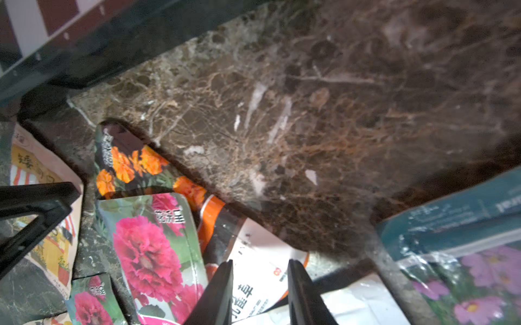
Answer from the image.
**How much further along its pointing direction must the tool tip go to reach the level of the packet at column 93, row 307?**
2.1in

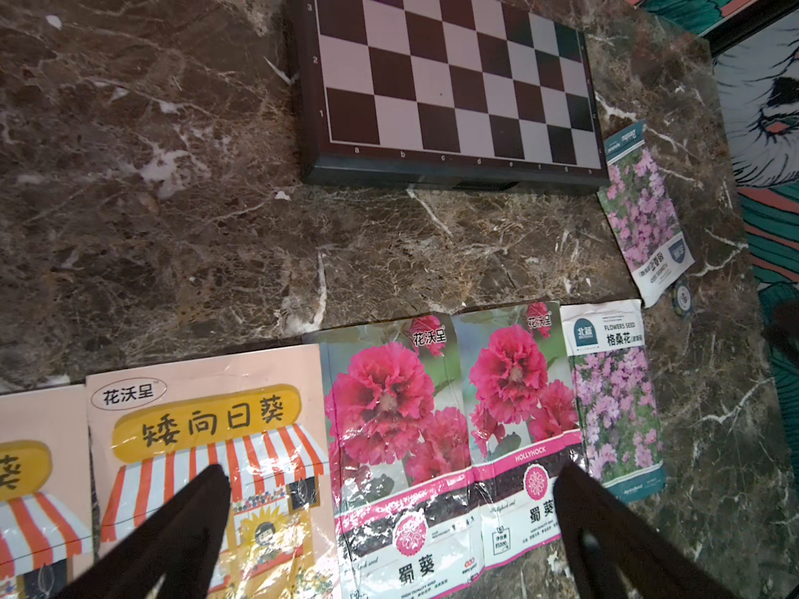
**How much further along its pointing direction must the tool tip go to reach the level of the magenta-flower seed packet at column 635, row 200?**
12.0in

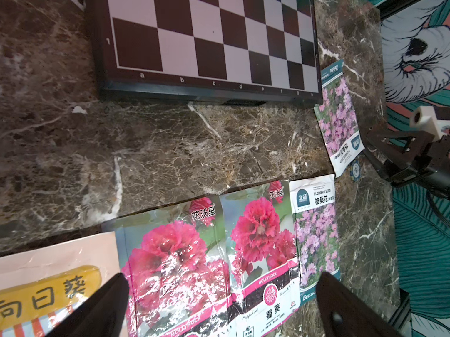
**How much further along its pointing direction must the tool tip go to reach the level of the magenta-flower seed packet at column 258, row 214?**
5.1in

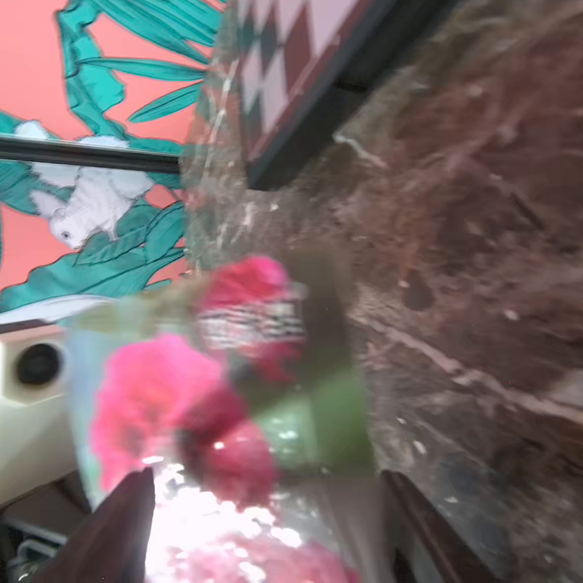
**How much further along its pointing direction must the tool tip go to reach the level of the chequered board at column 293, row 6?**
5.8in

